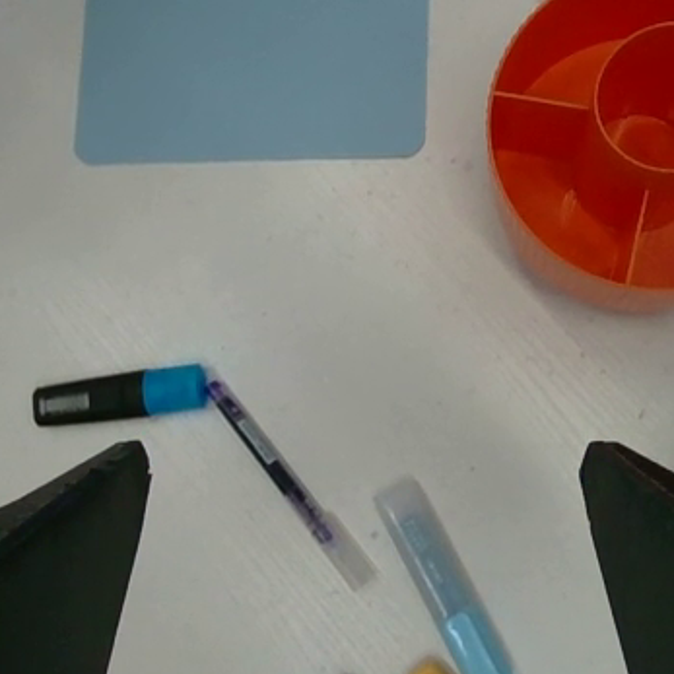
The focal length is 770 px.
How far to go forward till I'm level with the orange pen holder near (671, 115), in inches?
10

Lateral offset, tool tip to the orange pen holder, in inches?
right: 6

